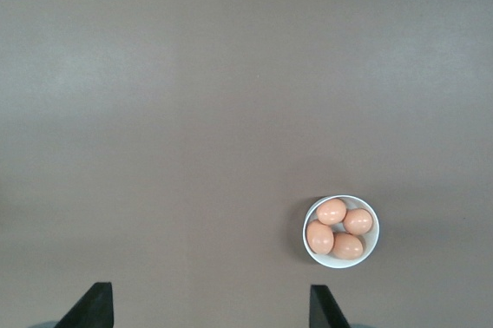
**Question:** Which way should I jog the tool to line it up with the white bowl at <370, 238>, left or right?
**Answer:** right

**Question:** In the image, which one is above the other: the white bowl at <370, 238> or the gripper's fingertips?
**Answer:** the white bowl at <370, 238>

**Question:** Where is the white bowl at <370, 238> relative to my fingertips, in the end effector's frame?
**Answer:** right 22.7 centimetres, then down 9.2 centimetres, then forward 35.9 centimetres

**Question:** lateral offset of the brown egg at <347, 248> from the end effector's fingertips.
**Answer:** right 18.5 centimetres

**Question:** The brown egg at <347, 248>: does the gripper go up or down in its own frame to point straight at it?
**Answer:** down

